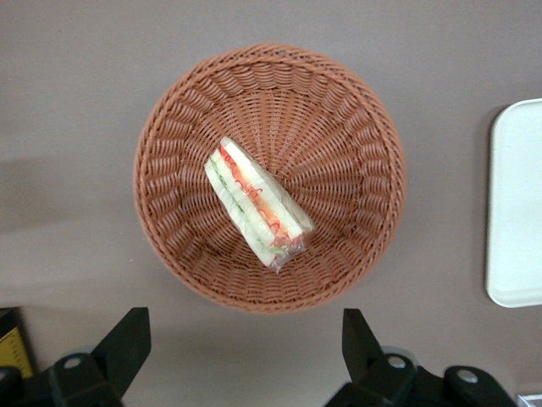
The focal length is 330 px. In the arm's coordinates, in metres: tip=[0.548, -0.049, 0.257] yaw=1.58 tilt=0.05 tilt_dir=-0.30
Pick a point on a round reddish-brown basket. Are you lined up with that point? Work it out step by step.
Round reddish-brown basket: at (356, 153)
Going straight down, the gripper lands at: (261, 234)
Error right in the picture: about 0.109 m
Error up in the picture: about 0.066 m
Picture right, in the arm's axes = (cos(yaw), sin(yaw)) = (cos(1.58), sin(1.58)) = (-0.009, 1.000)
Picture up, in the arm's axes = (-sin(yaw), cos(yaw)) = (-1.000, -0.009)
Move = error right * picture right + error up * picture up = 0.109 * (-0.009, 1.000) + 0.066 * (-1.000, -0.009) = (-0.067, 0.108) m
Target = tip + move = (0.548, -0.049) + (-0.067, 0.108) = (0.481, 0.059) m
Length of the move = sqrt((-0.067)^2 + 0.108^2) = 0.127 m
Lined up (within 0.02 m)? 0.127 >= 0.02, so no
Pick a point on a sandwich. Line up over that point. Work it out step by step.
Sandwich: at (255, 207)
Going straight down, the gripper lands at: (261, 234)
Error right in the picture: about -0.007 m
Error up in the picture: about 0.020 m
Picture right, in the arm's axes = (cos(yaw), sin(yaw)) = (cos(1.58), sin(1.58)) = (-0.009, 1.000)
Picture up, in the arm's axes = (-sin(yaw), cos(yaw)) = (-1.000, -0.009)
Move = error right * picture right + error up * picture up = -0.007 * (-0.009, 1.000) + 0.020 * (-1.000, -0.009) = (-0.020, -0.007) m
Target = tip + move = (0.548, -0.049) + (-0.020, -0.007) = (0.528, -0.056) m
Length of the move = sqrt((-0.020)^2 + (-0.007)^2) = 0.021 m
Lined up already (within 0.02 m)? 0.021 >= 0.02, so no
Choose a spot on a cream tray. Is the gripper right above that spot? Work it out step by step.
Cream tray: at (515, 212)
Going straight down, the gripper lands at: (261, 234)
Error right in the picture: about 0.315 m
Error up in the picture: about -0.011 m (measured in the arm's xy plane; from this camera angle, the point appears above the landing spot)
Picture right, in the arm's axes = (cos(yaw), sin(yaw)) = (cos(1.58), sin(1.58)) = (-0.009, 1.000)
Picture up, in the arm's axes = (-sin(yaw), cos(yaw)) = (-1.000, -0.009)
Move = error right * picture right + error up * picture up = 0.315 * (-0.009, 1.000) + (-0.011) * (-1.000, -0.009) = (0.008, 0.315) m
Target = tip + move = (0.548, -0.049) + (0.008, 0.315) = (0.556, 0.266) m
Length of the move = sqrt(0.008^2 + 0.315^2) = 0.315 m
Lined up (within 0.02 m)? 0.315 >= 0.02, so no
